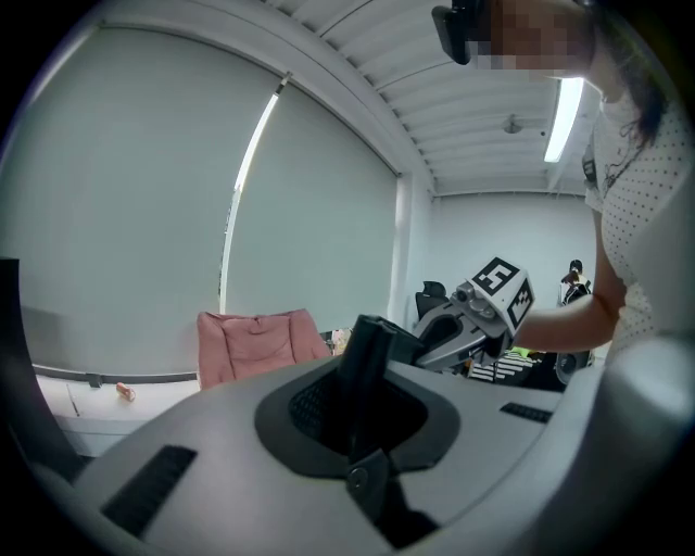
> What is the true 3D distance from the spot at pixel [493, 249] to the spot at pixel [209, 378] in cm? A rough figure will do. Reply in plain English.
roughly 344 cm
> Depth of the spot at pixel [366, 161] from the viewer in cm? A rough figure will do. Reply in plain English.
I'd say 155 cm.
> Please compare the spot at pixel [256, 160] and the spot at pixel [387, 270] and say which is nearer to the camera. Reply in plain English.
Going with the spot at pixel [256, 160].
> What's the distance from my viewpoint to the spot at pixel [209, 231] in cm? A rough figure will do. Reply in plain English.
Looks like 67 cm.
> Would the spot at pixel [219, 319] be more than 100 cm from the camera in this shot?
No.
> Distance, the spot at pixel [256, 160] to the spot at pixel [209, 231] in cm? A rough figure will do. Reply in plain English.
I'd say 52 cm.
